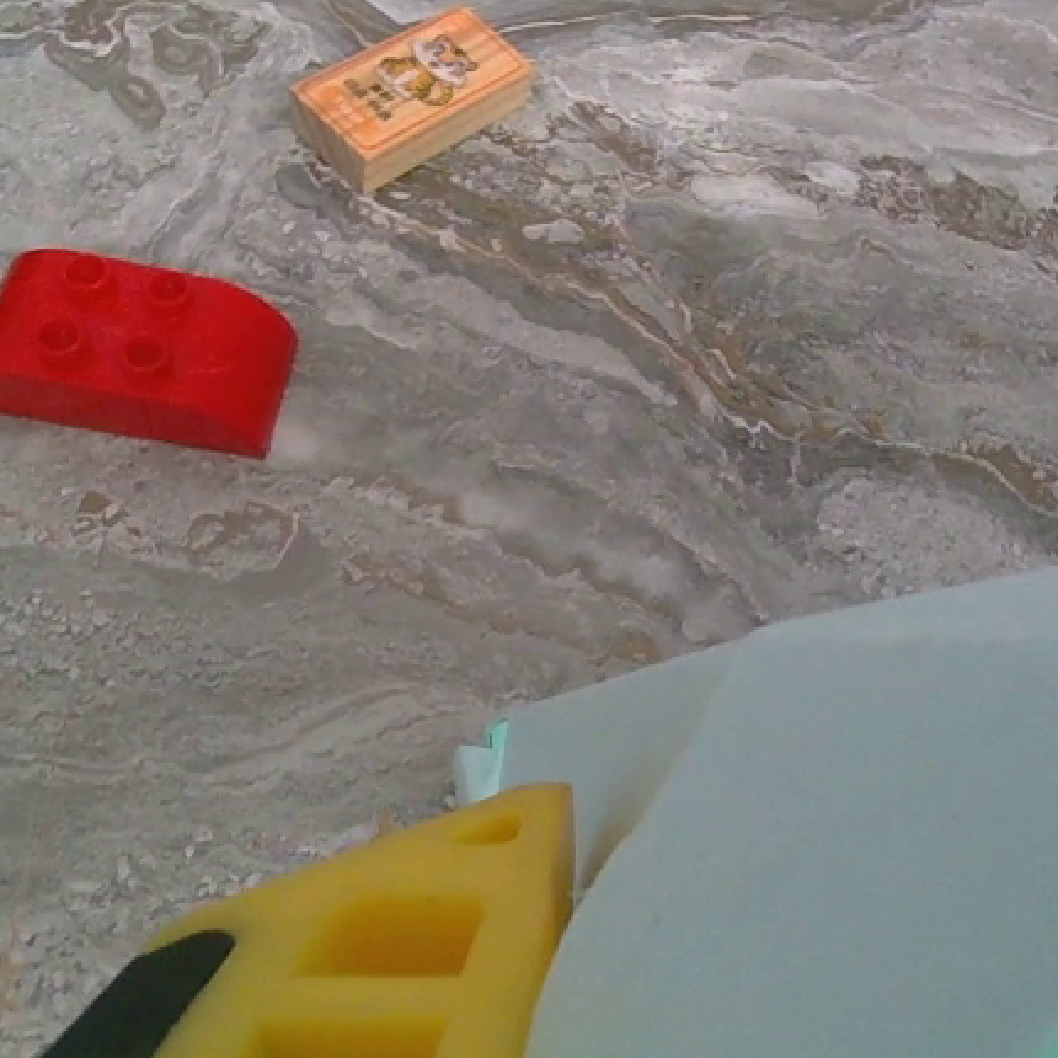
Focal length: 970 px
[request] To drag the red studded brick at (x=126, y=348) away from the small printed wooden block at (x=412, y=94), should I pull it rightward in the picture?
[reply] no
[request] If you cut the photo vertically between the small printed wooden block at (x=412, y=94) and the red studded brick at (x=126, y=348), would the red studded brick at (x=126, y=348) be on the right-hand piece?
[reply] no
